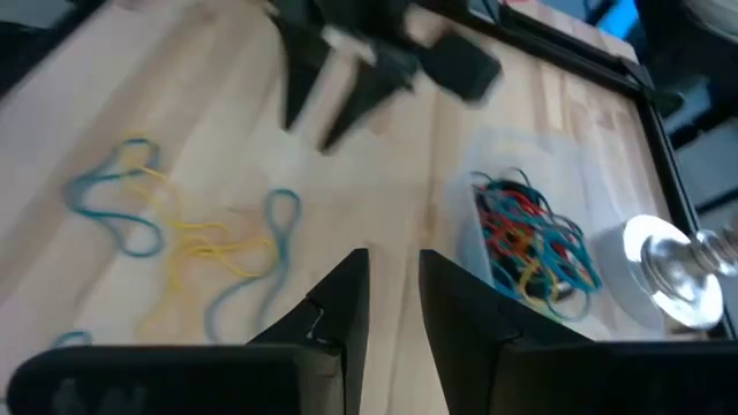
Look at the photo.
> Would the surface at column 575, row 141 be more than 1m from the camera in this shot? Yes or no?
No.
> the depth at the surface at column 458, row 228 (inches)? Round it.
The surface at column 458, row 228 sits about 15in away.
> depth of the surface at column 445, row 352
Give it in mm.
85mm.
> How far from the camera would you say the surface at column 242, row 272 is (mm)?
About 293mm.
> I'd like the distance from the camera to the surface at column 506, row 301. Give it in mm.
That's 74mm.
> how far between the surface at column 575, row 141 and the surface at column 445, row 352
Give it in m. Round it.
About 0.53m, straight-line.
